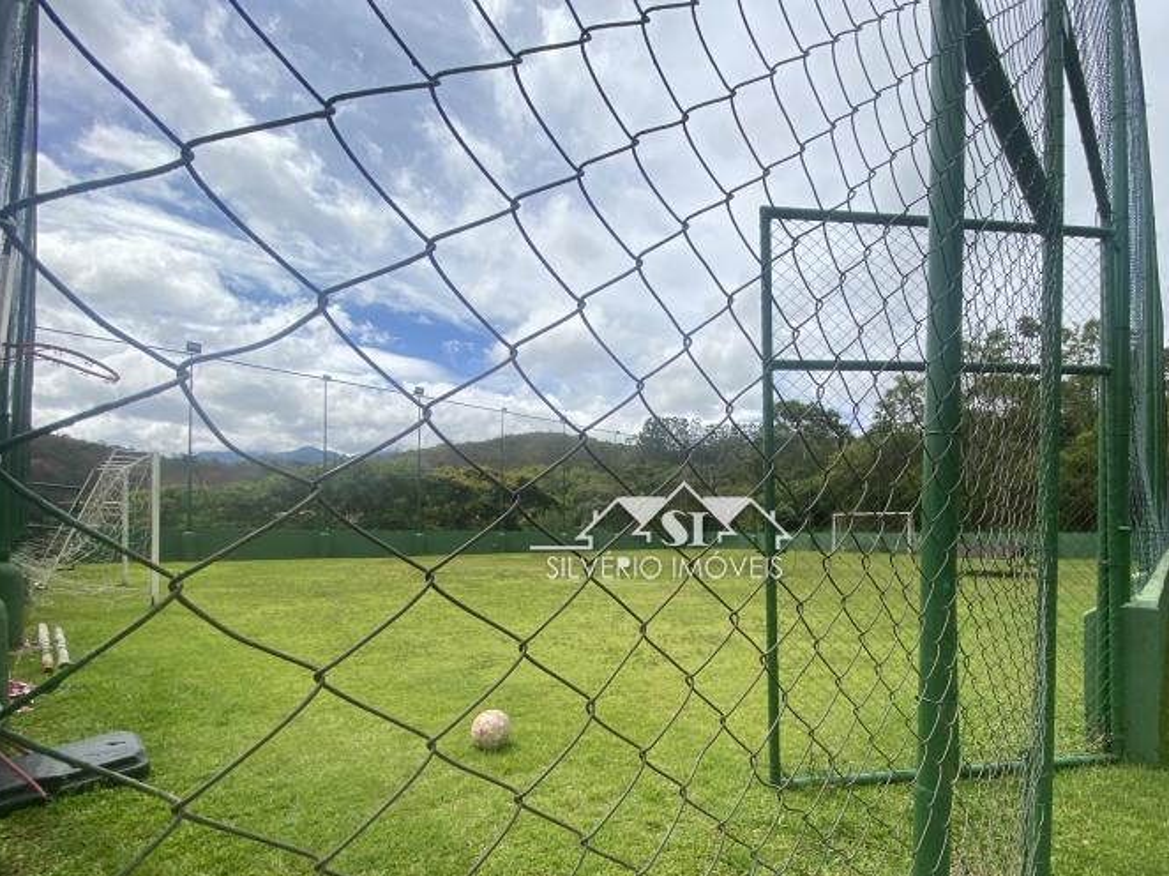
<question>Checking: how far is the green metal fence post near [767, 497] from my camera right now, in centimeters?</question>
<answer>382.0</answer>
